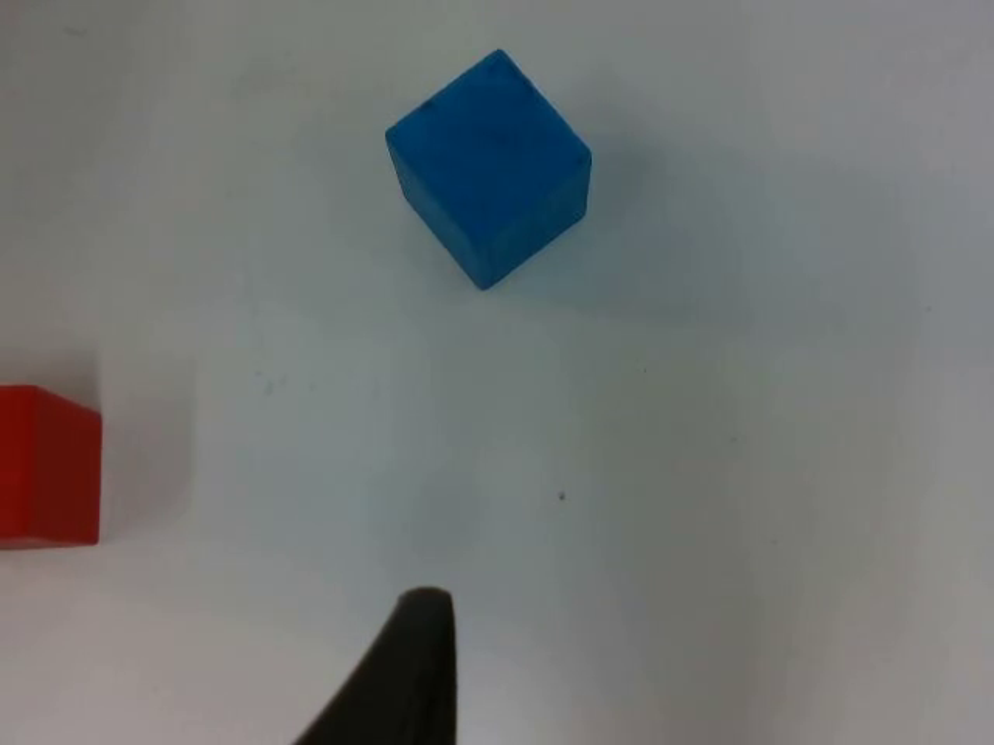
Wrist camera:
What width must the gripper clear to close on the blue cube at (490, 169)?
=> I'd estimate 6.2 centimetres.
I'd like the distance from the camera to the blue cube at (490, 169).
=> The blue cube at (490, 169) sits about 30.6 centimetres away.
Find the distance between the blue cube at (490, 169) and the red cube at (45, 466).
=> Best guess: 16.9 centimetres.
